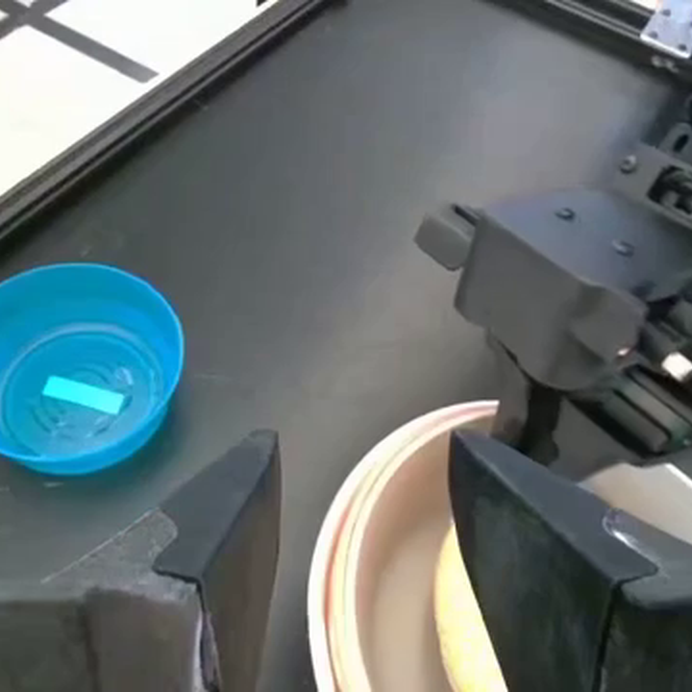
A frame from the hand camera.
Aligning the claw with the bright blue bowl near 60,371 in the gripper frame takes 159mm to the left and 83mm down.
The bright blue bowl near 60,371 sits 306mm from the gripper's fingertips.
